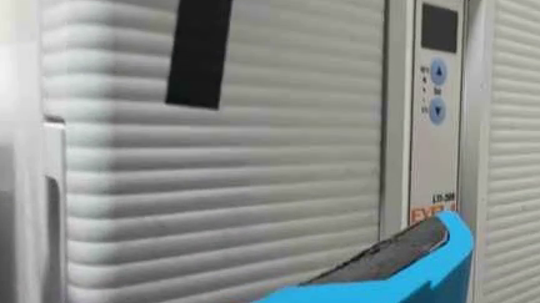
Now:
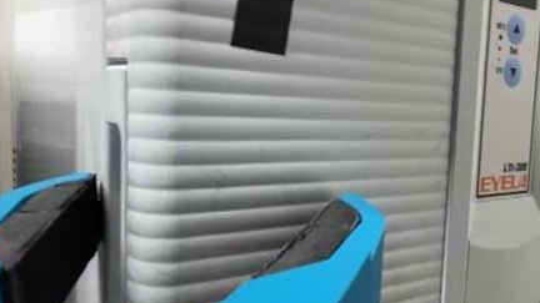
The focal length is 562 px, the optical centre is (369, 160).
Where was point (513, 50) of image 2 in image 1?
[436, 91]
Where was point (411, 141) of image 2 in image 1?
[343, 180]
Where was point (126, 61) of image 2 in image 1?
[64, 121]
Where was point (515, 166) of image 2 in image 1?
[444, 197]
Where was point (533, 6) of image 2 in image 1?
[453, 50]
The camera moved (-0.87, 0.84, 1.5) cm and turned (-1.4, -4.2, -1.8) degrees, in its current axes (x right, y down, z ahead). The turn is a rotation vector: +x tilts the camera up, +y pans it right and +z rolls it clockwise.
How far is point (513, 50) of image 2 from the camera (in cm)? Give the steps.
Same point in image 1: (436, 91)
Lens distortion: small
Without the rotation = (436, 91) rotated by (1.4, 4.2, 1.8) degrees = (481, 79)
Disparity in x = 481 − 513 = -32 px
Pixels from centre = 481 − 369 = 112 px
Depth = (focal length × move right − pixels from centre × move ahead) / disparity = (562 × (-0.87) − 112 × 1.5) / (-32) = (-488.94 − 168) / (-32) = -656.94 / (-32) = 20.5 cm
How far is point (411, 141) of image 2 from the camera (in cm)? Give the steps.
Same point in image 1: (343, 180)
Lens distortion: small
Without the rotation = (343, 180) rotated by (1.4, 4.2, 1.8) degrees = (384, 166)
Disparity in x = 384 − 411 = -27 px
Pixels from centre = 384 − 369 = 15 px
Depth = (focal length × move right − pixels from centre × move ahead) / disparity = (562 × (-0.87) − 15 × 1.5) / (-27) = (-488.94 − 22.5) / (-27) = -511.44 / (-27) = 18.9 cm
